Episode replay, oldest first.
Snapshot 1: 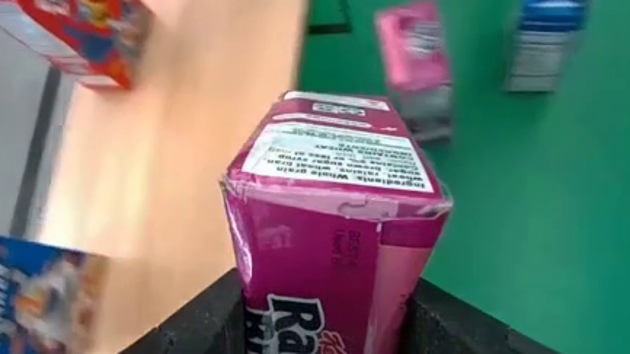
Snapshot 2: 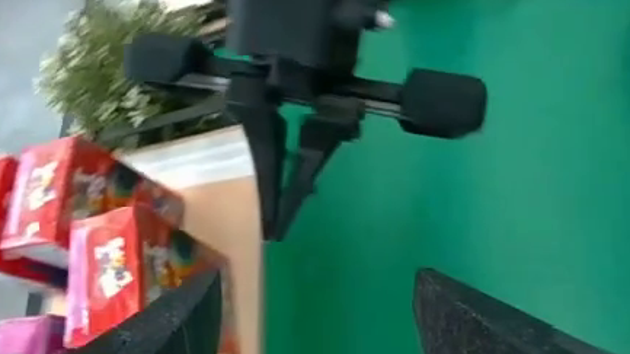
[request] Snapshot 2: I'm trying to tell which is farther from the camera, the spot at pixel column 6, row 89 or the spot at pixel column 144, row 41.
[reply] spot at pixel column 6, row 89
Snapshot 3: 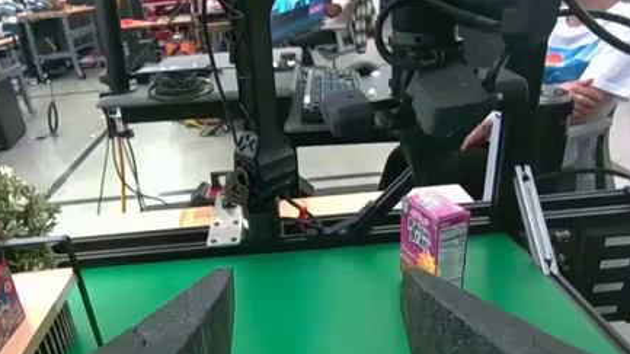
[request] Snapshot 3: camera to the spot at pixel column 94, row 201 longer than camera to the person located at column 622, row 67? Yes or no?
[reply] Yes
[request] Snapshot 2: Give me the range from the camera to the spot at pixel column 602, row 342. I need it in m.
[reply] 0.381
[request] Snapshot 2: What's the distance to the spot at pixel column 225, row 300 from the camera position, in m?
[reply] 0.330
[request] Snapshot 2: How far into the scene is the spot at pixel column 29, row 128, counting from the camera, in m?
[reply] 1.983
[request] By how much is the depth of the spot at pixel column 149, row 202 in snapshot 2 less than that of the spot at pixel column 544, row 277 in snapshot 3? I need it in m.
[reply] 0.277
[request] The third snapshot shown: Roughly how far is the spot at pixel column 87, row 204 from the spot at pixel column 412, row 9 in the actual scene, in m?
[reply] 2.837
